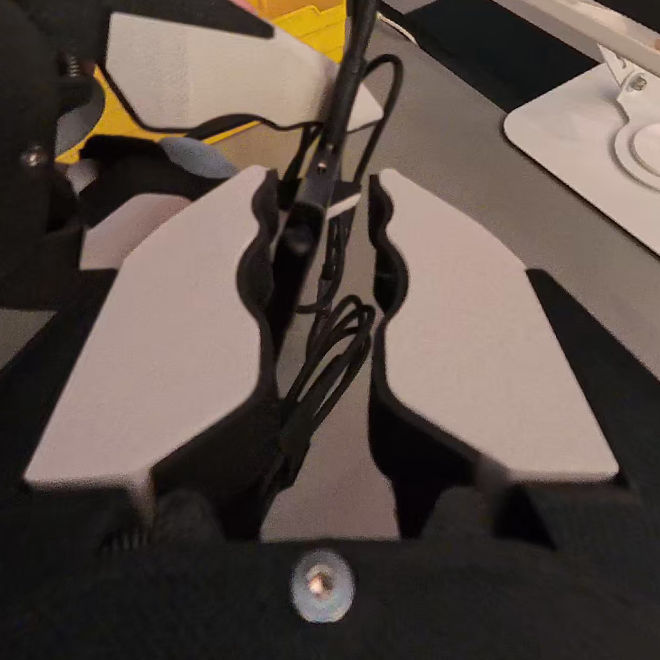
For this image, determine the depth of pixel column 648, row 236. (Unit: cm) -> approximately 37.6 cm
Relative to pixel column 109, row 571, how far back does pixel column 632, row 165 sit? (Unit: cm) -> approximately 34.3 cm
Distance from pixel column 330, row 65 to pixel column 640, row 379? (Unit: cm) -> approximately 11.0 cm
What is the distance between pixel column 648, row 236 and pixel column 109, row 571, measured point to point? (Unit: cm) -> approximately 41.1 cm
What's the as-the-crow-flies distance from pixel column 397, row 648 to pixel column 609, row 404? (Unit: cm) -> approximately 4.1 cm
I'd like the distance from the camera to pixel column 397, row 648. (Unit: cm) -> approximately 5.4 cm
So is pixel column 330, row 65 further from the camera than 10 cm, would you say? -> yep
